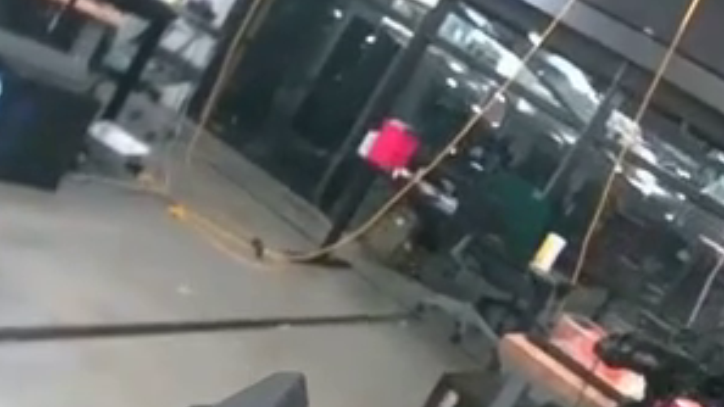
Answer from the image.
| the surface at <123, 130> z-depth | 483 centimeters |
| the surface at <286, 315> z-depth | 400 centimeters |
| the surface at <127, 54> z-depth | 480 centimeters |
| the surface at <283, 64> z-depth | 544 centimeters |
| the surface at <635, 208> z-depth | 455 centimeters |
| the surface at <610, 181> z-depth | 461 centimeters |
